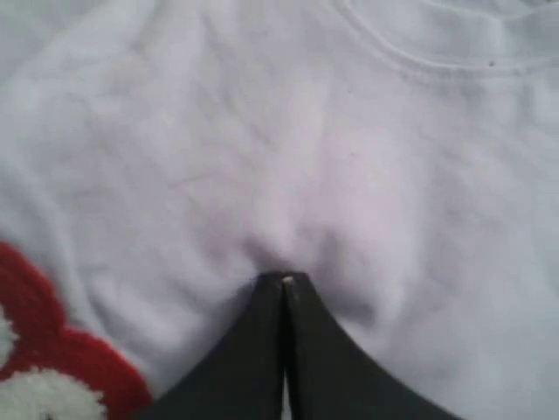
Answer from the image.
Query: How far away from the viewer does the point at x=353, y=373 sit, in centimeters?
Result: Roughly 7.0 cm
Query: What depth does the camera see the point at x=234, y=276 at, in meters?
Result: Roughly 0.118 m
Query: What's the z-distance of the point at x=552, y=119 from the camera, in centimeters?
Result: Roughly 14.2 cm
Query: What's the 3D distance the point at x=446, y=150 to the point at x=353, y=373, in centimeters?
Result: Roughly 9.2 cm
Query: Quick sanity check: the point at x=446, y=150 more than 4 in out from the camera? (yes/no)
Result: Yes
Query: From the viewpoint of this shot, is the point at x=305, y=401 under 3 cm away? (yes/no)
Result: No
